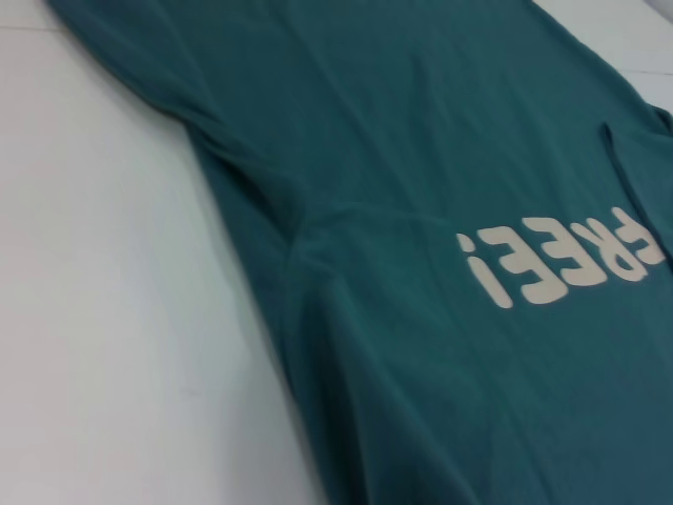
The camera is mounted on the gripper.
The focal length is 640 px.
In this picture, how far from the camera is the surface at (511, 31)?
593 millimeters from the camera.
Let me know the depth of the surface at (59, 413).
Maybe 206 millimeters.
Q: distance between the surface at (602, 309) and the surface at (199, 38)?
They're about 276 millimeters apart.
i need the depth for the surface at (246, 456)
That's 219 millimeters.
Tell me how far into the scene the surface at (199, 38) sits, measured from the camera.
Approximately 383 millimeters.
What is the distance between the camera and the surface at (169, 210)?
It's about 284 millimeters away.
Is the surface at (268, 320) farther from the camera than the surface at (602, 309), or is it the other way around?
The surface at (602, 309) is more distant.
